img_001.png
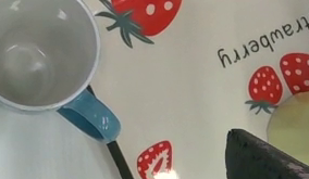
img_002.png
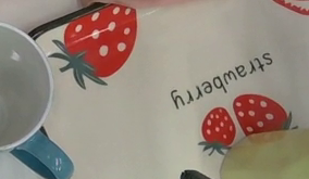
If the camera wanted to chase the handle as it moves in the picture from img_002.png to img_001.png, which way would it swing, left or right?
Right
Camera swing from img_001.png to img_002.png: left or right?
Right
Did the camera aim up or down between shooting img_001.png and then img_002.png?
Up
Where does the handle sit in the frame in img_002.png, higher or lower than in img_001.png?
Lower
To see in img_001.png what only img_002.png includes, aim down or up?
Up
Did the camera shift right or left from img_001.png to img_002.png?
Right
